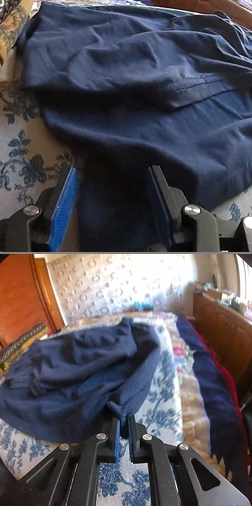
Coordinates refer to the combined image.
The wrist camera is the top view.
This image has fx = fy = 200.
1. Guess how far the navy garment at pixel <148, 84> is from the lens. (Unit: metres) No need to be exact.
From the lens, the navy garment at pixel <148, 84> is about 0.18 metres away.
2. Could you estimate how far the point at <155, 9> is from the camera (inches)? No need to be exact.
The camera is separated from the point at <155, 9> by 14 inches.
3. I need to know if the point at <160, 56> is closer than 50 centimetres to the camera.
Yep
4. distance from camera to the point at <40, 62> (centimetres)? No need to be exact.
From where the picture was taken, the point at <40, 62> is about 18 centimetres away.
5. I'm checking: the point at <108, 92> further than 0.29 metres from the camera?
Nope
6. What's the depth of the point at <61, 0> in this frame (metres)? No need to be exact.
Measured from the camera, the point at <61, 0> is 1.10 metres away.
